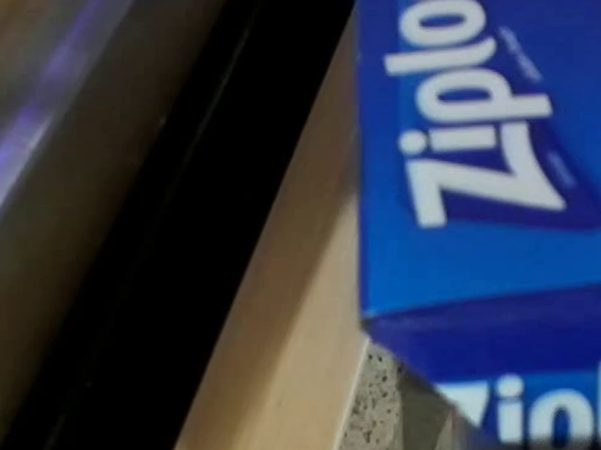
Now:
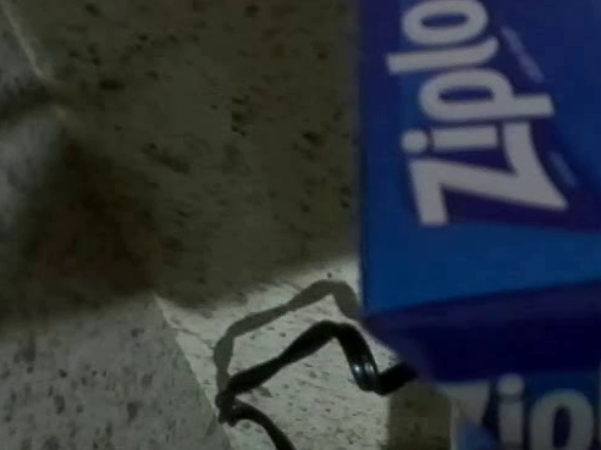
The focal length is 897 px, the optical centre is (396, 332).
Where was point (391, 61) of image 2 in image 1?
moved
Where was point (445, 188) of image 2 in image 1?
moved
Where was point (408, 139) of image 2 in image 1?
moved
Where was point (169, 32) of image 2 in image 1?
hidden
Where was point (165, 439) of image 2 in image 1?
out of view
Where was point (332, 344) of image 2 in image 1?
out of view
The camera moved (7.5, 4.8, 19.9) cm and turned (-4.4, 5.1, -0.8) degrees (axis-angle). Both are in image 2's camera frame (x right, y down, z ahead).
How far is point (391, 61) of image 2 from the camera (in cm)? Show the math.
In image 1: it moved, so can't triangulate
Depth ≈ 10.4 cm
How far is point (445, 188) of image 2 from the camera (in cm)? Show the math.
In image 1: it moved, so can't triangulate
Depth ≈ 9.8 cm
